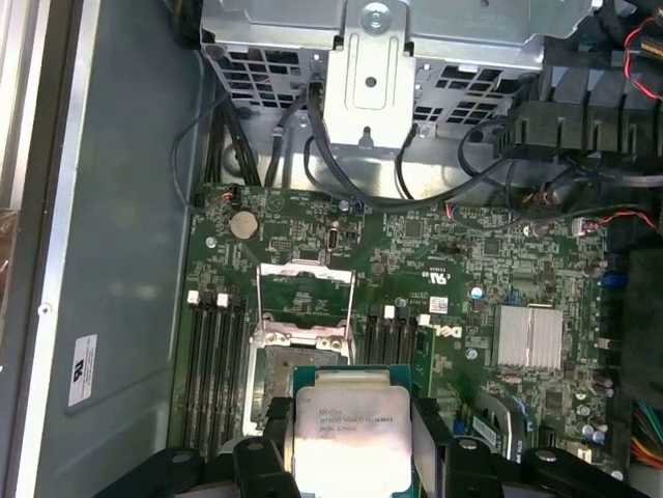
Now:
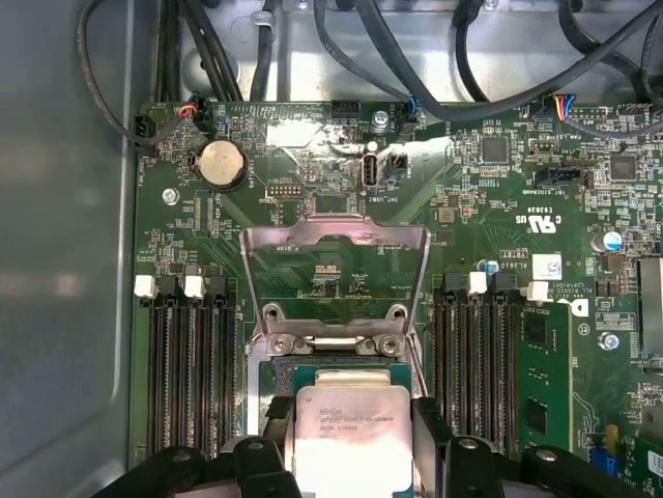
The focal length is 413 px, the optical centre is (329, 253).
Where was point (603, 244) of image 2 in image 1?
[471, 294]
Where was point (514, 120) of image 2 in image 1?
[427, 212]
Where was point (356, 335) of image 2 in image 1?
[317, 336]
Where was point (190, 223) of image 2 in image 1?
[221, 259]
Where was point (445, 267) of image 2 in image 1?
[376, 299]
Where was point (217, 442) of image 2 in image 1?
[227, 395]
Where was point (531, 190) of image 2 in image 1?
[433, 256]
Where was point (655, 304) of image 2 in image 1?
[501, 333]
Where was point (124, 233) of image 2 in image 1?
[181, 263]
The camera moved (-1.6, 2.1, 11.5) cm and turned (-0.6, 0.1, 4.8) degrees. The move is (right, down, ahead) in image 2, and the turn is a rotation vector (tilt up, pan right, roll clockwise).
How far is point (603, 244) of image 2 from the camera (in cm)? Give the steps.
Match in image 1: (471, 294)
Lens distortion: small
Corrected for the turn = (471, 294) rotated by (0.6, -0.1, -4.8) degrees = (473, 278)
Parallax in x = 473 - 603 = -130 px
Pixels from centre = 473 - 329 = 144 px
Depth = (focal length * move right - pixels from centre * move ahead) / parallax = (413 * (-1.6) - 144 * 11.5) / (-130) = (-660.8 - 1656) / (-130) = -2316.8 / (-130) = 17.8 cm
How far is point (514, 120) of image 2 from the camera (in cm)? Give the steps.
Match in image 1: (427, 212)
Lens distortion: small
Corrected for the turn = (427, 212) rotated by (0.6, -0.1, -4.8) degrees = (422, 200)
Parallax in x = 422 - 514 = -92 px
Pixels from centre = 422 - 329 = 93 px
Depth = (focal length * move right - pixels from centre * move ahead) / parallax = (413 * (-1.6) - 93 * 11.5) / (-92) = (-660.8 - 1069.5) / (-92) = -1730.3 / (-92) = 18.8 cm
